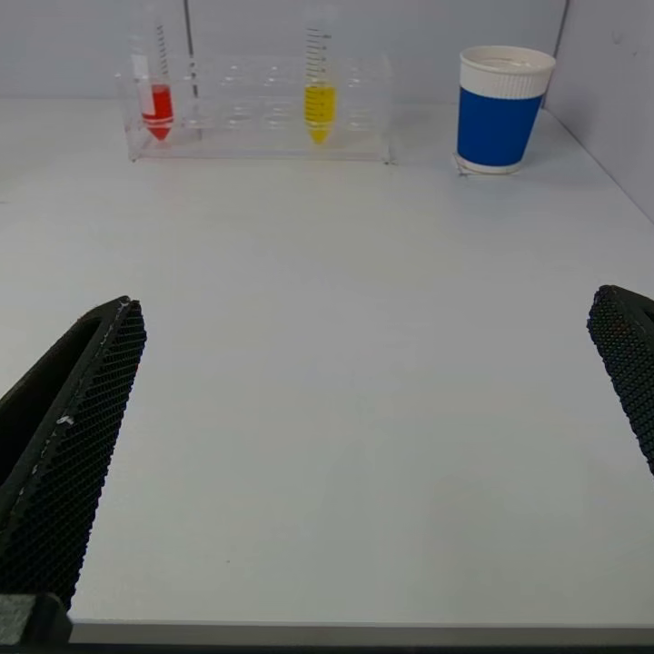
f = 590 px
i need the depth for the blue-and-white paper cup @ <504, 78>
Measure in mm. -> Looks like 462 millimeters.
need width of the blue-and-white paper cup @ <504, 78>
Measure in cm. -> Something like 6 centimeters.
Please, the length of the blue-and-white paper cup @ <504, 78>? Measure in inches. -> Roughly 4 inches.
